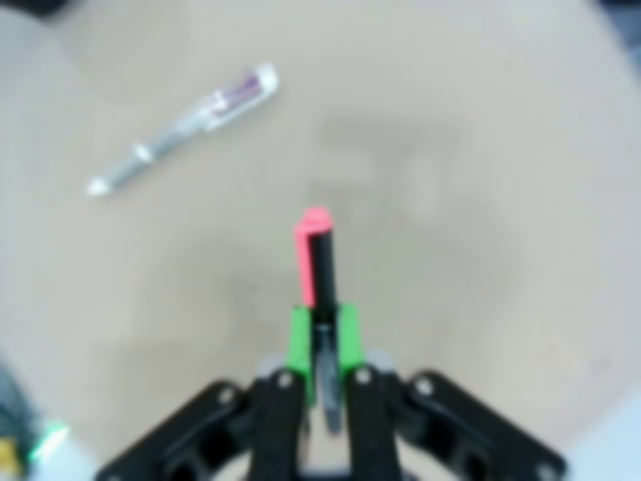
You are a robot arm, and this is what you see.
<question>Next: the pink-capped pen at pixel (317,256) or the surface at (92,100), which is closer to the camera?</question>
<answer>The pink-capped pen at pixel (317,256)</answer>
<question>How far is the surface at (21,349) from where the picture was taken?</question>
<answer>0.258 meters</answer>
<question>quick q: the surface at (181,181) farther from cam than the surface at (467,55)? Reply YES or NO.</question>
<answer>YES</answer>
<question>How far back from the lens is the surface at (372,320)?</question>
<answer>0.228 meters</answer>
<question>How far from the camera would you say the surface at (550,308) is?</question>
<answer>0.220 meters</answer>
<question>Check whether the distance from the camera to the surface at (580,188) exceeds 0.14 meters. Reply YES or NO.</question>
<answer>YES</answer>
